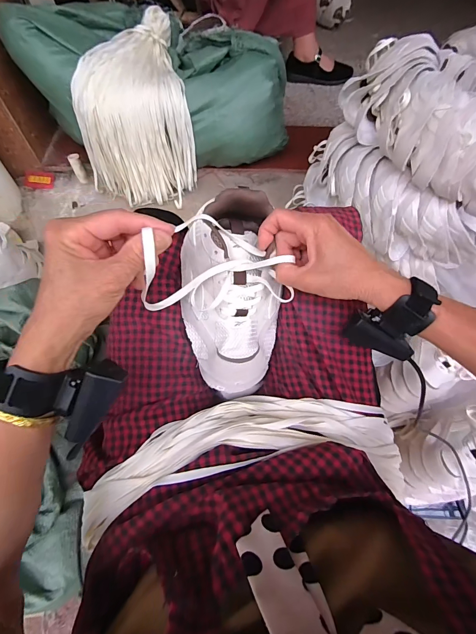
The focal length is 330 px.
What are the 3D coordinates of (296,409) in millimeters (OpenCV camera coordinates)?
(68, 107, 378)

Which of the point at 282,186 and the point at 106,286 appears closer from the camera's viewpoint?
the point at 106,286

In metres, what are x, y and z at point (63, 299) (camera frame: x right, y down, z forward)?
(-0.130, -0.013, 0.242)

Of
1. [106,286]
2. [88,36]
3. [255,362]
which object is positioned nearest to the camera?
[106,286]

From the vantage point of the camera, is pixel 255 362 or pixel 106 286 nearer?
pixel 106 286

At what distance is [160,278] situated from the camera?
386mm

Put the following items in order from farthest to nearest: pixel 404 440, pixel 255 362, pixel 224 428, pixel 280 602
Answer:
1. pixel 404 440
2. pixel 255 362
3. pixel 224 428
4. pixel 280 602

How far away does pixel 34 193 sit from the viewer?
966 millimetres

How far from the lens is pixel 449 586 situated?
20.0cm

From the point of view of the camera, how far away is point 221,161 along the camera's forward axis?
0.907m

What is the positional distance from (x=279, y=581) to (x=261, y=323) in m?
0.248

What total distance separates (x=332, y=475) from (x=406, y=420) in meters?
0.510

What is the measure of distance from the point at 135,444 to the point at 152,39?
928 mm

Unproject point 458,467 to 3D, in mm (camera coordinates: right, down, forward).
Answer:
(392, 267, 577)

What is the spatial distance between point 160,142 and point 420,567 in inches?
35.31

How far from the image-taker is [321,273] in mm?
313

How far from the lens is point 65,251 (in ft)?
0.794

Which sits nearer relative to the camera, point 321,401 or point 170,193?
point 321,401

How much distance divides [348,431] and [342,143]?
0.622 meters

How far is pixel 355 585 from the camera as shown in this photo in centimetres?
20.5

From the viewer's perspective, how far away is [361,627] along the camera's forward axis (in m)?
0.182

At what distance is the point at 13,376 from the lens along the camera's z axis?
0.790ft

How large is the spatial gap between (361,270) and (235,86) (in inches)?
27.31
